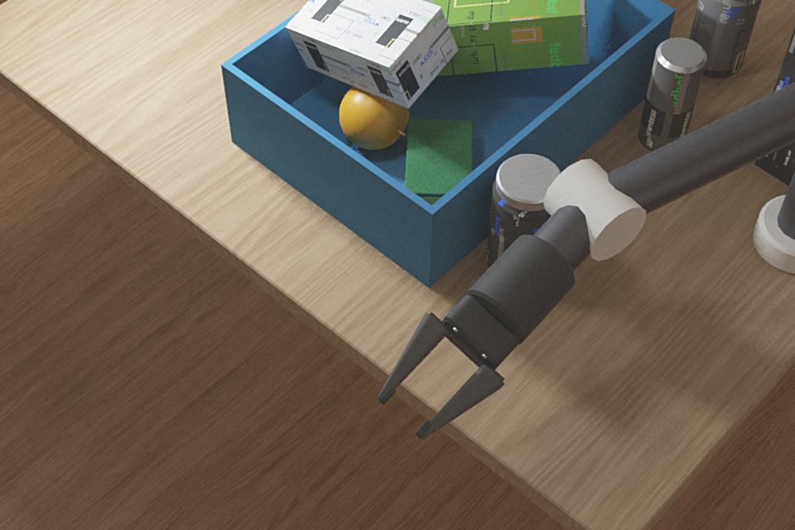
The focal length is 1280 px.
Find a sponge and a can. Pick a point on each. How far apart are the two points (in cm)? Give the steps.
Sponge: at (437, 156), depth ≈ 138.2 cm
Can: at (672, 92), depth ≈ 135.4 cm
Difference across the image ≈ 25.6 cm
Depth difference = 138.2 - 135.4 = 2.8 cm
Total distance = sqrt(difference across the image^2 + depth difference^2) = sqrt(25.6^2 + 2.8^2) = 25.8 cm
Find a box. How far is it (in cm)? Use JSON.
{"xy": [515, 34], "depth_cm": 139.7}
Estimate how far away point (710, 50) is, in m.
1.471
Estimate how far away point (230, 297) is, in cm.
226.7
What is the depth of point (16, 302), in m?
2.257
